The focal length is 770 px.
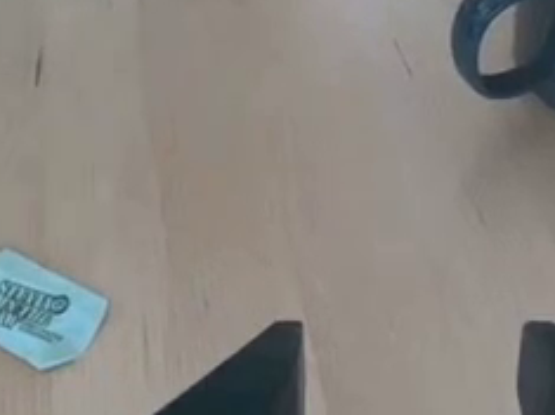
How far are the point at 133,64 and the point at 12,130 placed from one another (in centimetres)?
6.2

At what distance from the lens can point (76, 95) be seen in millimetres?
363

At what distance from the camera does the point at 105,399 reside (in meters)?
0.27

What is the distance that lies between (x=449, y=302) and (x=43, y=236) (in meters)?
0.16

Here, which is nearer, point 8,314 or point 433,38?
point 8,314

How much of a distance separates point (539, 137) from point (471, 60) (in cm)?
5.2

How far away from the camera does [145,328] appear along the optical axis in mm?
280

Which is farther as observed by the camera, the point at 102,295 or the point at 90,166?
the point at 90,166

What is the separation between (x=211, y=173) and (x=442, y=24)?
4.86 inches

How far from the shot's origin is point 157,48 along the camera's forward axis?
1.218 ft

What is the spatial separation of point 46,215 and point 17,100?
0.249ft

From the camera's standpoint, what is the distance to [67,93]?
366 millimetres

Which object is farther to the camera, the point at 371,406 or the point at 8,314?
the point at 8,314

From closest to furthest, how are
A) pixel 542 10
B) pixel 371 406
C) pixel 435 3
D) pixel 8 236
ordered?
1. pixel 371 406
2. pixel 542 10
3. pixel 8 236
4. pixel 435 3

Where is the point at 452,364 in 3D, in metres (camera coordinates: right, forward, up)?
(0.058, 0.248, -0.052)

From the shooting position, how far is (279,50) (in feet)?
1.16

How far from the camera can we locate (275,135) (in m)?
0.32

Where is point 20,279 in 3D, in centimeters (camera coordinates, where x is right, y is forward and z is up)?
(-9.8, 30.2, -2.8)

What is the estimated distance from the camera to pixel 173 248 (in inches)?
11.78

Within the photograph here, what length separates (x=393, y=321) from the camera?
0.26m

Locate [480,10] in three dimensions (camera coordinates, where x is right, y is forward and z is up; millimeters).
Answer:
(68, 253, 65)

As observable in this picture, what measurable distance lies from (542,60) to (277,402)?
0.782ft

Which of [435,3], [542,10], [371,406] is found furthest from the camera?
[435,3]
